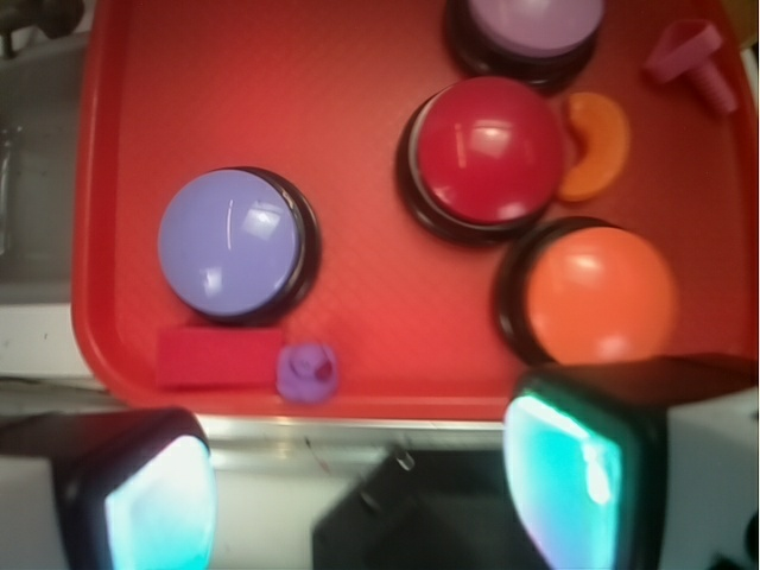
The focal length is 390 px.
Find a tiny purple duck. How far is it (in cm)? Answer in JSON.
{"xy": [308, 373], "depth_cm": 18.7}
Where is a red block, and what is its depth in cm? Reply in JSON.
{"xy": [221, 355], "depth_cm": 19.4}
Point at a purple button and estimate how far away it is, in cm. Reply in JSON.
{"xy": [228, 242], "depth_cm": 18.2}
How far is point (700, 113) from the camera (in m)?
0.212
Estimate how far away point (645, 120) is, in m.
0.212
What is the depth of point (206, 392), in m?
0.199
